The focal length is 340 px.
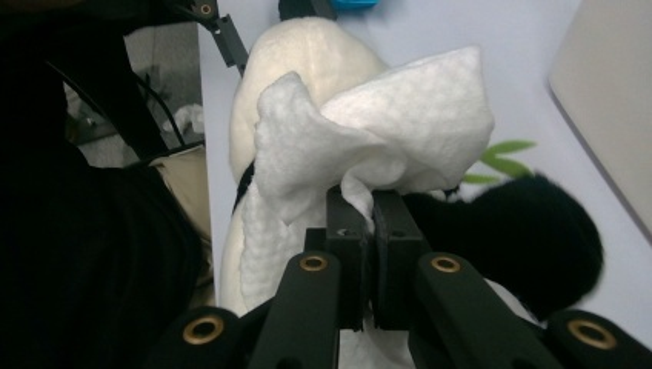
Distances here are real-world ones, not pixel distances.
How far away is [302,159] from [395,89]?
0.098ft

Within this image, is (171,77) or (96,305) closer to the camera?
(96,305)

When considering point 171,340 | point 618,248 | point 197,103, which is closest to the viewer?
point 171,340

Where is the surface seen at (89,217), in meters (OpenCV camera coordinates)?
(-0.241, 0.034, 0.339)

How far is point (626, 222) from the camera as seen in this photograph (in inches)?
8.94

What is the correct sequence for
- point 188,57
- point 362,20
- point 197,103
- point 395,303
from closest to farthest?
point 395,303, point 362,20, point 197,103, point 188,57

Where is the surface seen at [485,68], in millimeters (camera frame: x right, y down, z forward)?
(150, -109, 313)

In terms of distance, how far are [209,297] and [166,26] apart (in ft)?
5.374

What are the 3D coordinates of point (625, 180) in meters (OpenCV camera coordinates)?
(0.202, -0.003, 0.224)

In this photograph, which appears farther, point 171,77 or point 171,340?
point 171,77

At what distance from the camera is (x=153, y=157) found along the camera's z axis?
1.979 feet

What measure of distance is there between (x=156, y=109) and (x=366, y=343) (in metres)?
1.475

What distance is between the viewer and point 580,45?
236mm

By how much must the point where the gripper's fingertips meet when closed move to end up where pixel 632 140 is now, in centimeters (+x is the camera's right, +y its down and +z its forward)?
(18.6, -3.4, 9.8)

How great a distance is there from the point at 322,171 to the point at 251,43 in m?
0.345

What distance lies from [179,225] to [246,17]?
268 millimetres

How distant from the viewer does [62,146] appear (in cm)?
38.0

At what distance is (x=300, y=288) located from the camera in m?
0.062

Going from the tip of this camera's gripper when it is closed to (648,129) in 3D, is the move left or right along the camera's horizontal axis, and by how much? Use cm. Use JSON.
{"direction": "right", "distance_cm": 18.3}

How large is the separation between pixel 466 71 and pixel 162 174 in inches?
17.45

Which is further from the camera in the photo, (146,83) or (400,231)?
(146,83)

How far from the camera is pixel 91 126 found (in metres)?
1.332

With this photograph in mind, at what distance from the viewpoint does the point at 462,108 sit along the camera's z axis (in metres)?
0.084

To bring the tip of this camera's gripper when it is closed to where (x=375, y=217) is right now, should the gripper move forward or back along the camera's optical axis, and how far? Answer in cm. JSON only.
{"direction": "back", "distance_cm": 2.4}

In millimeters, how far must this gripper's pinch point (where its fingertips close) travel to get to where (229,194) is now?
203

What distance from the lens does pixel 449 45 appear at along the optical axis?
1.099ft

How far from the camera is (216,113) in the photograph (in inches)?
13.49
